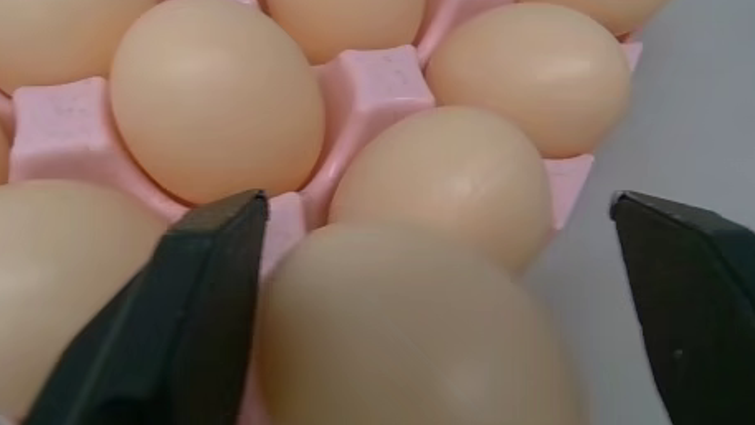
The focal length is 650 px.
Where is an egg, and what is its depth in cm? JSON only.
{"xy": [420, 382], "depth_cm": 7.8}
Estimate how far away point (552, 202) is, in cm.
12.7
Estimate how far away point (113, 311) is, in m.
0.069
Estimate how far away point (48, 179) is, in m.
0.104
